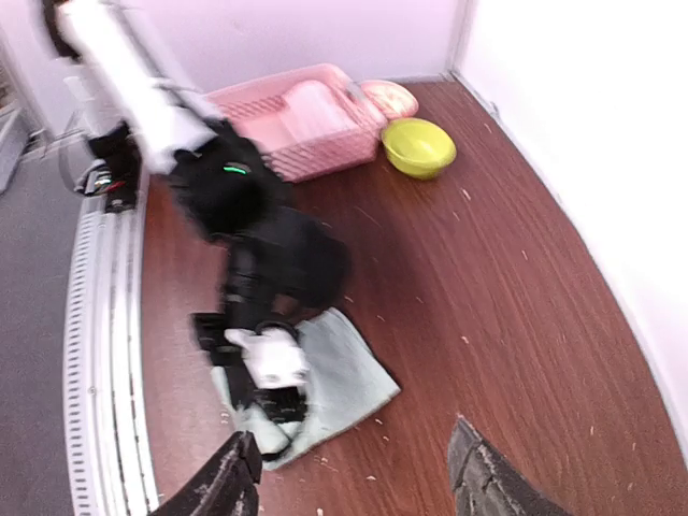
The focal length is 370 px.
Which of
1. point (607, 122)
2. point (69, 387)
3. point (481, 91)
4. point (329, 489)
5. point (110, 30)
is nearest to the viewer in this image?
point (110, 30)

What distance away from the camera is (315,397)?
1.293 feet

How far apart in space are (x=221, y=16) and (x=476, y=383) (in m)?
0.779

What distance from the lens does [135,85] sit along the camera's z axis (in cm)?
22.8

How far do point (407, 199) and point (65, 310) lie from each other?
1.829 ft

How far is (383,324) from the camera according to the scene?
1.468ft

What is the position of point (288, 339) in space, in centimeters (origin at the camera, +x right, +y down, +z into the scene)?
(-5.5, 7.6, 32.3)

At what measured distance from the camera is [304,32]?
0.683 metres

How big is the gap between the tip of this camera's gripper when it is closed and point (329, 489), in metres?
0.316

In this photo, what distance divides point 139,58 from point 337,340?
364 mm

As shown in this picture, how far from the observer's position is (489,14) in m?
0.650

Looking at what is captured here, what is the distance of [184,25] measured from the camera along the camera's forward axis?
0.580 m

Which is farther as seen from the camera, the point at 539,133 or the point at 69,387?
the point at 539,133

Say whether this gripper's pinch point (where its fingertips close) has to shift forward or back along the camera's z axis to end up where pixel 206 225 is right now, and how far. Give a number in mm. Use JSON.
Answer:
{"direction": "forward", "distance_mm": 180}

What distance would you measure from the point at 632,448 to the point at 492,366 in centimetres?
25.8

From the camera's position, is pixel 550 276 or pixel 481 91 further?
pixel 481 91

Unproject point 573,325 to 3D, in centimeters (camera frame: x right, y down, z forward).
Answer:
(32.3, 10.0, 45.1)

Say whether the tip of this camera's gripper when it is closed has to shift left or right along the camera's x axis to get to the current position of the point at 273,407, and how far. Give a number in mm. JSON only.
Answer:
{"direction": "left", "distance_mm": 60}

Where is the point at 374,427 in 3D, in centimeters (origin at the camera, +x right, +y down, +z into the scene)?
(2.8, 19.2, 37.8)

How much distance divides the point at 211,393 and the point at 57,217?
0.454 metres

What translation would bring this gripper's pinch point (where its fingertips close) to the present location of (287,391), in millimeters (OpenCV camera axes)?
(-51, 53, 181)

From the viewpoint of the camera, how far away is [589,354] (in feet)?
1.401

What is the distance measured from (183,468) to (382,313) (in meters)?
0.309

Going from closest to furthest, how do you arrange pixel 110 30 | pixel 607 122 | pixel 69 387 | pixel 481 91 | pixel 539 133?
pixel 110 30, pixel 69 387, pixel 607 122, pixel 539 133, pixel 481 91

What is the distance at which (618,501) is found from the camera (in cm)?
31.1

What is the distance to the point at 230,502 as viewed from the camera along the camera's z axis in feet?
0.224

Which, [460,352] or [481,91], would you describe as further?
[481,91]
